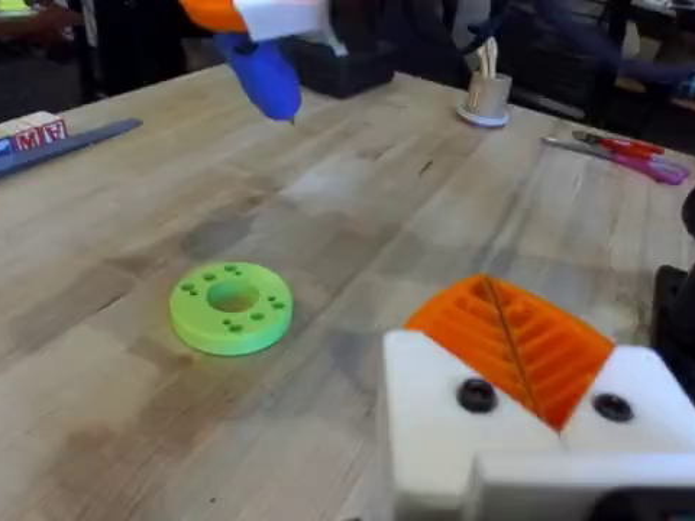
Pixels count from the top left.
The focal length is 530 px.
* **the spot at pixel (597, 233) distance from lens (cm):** 58
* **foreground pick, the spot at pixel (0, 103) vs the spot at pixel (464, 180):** spot at pixel (464, 180)
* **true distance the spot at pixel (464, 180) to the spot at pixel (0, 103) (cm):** 292
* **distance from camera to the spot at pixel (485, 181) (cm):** 65
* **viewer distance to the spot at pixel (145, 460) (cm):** 30
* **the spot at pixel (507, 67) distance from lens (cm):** 173
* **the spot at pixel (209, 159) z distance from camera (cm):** 60
